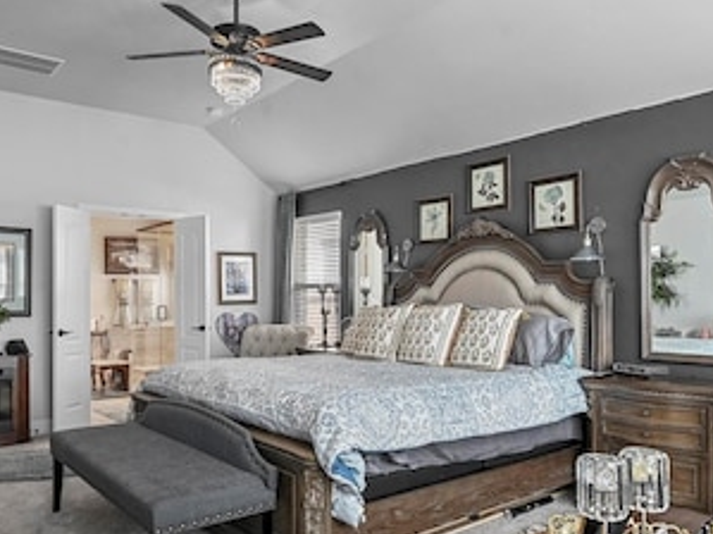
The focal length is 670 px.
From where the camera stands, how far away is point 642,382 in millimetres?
3895

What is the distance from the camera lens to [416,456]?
318 centimetres

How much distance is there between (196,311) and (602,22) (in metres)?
4.57

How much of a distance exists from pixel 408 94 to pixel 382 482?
10.3 ft

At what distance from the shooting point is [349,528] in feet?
9.48

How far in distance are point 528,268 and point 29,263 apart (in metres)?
4.36

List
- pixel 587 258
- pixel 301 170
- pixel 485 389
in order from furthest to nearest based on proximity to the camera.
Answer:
pixel 301 170, pixel 587 258, pixel 485 389

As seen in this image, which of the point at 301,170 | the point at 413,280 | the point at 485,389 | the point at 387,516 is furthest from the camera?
the point at 301,170

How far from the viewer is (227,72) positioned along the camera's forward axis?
3.54m

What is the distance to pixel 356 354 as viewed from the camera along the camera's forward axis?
16.3 feet

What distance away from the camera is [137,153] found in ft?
21.9

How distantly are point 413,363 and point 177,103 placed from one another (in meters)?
3.48

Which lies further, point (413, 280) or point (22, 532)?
point (413, 280)

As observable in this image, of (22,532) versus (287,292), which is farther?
(287,292)

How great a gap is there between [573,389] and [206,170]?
4573mm

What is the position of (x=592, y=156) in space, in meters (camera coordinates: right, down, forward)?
(1.62, -0.75, 4.70)

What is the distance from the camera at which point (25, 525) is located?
139 inches

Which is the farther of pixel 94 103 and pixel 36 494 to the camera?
pixel 94 103

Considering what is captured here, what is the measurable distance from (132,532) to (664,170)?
376cm

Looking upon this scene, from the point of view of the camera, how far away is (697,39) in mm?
3782

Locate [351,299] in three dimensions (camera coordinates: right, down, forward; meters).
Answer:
(-0.05, 0.33, 6.55)

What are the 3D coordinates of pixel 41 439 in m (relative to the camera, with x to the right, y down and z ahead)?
(-2.79, 1.54, 5.77)

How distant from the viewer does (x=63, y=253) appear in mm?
5929
